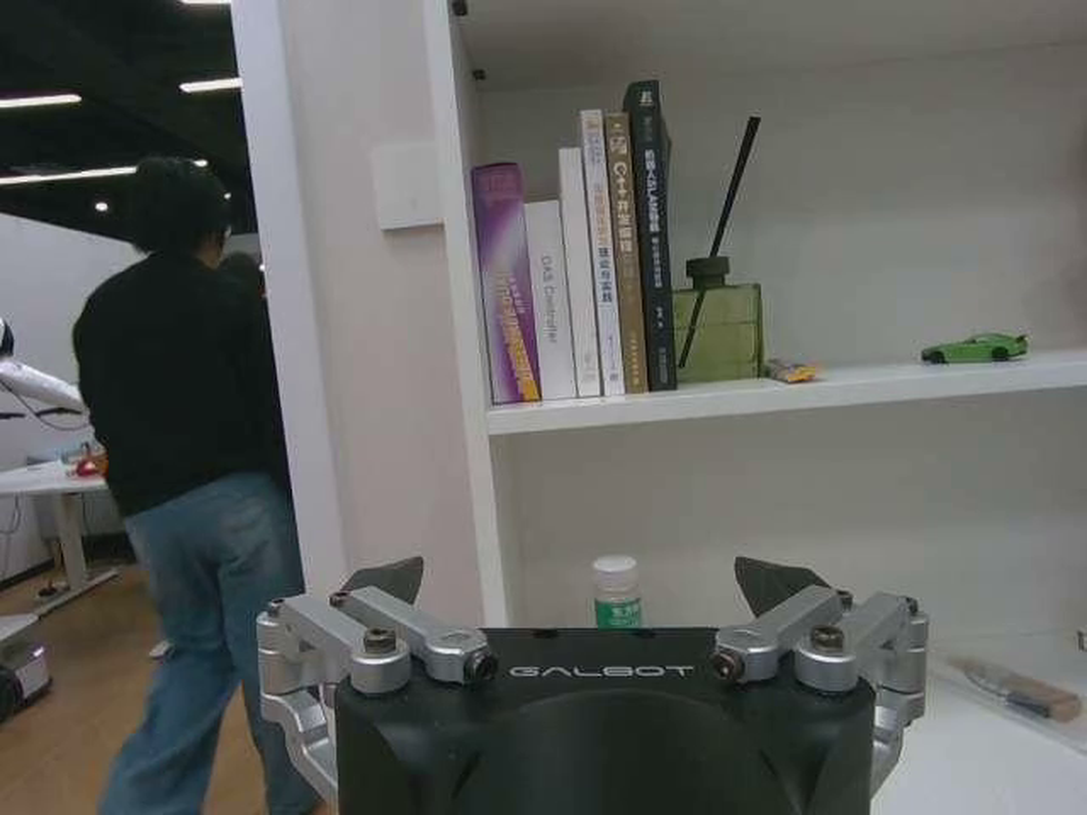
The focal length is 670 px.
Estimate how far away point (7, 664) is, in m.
2.349
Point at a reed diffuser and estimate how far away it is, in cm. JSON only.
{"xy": [714, 325], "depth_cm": 63.2}
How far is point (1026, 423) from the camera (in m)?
0.766
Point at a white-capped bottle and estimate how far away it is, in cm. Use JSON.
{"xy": [615, 591], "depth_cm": 56.4}
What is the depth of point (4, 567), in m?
3.713
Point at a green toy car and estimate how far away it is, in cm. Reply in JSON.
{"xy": [977, 348], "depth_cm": 59.1}
